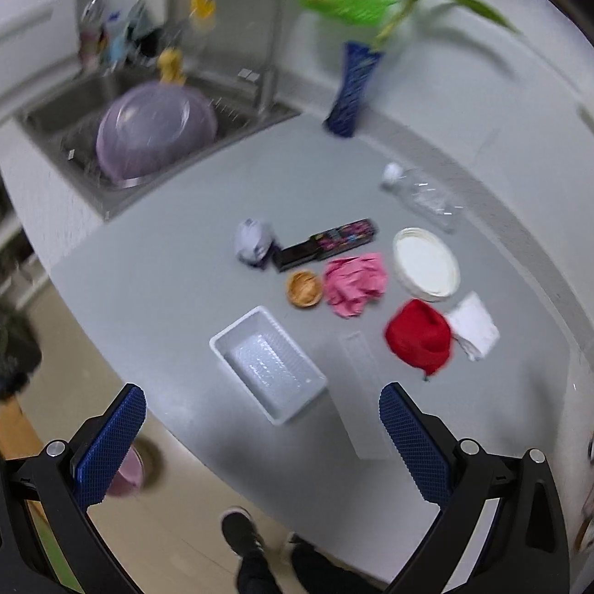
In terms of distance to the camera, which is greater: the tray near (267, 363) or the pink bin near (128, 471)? the pink bin
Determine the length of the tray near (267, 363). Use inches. 3.4 in
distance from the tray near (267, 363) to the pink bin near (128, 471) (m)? 0.927 m
